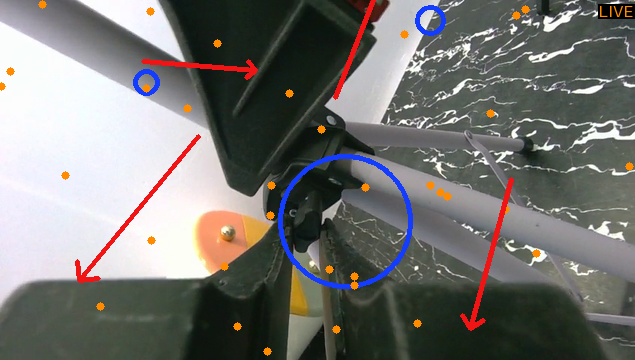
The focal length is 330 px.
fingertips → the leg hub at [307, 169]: 33 mm.
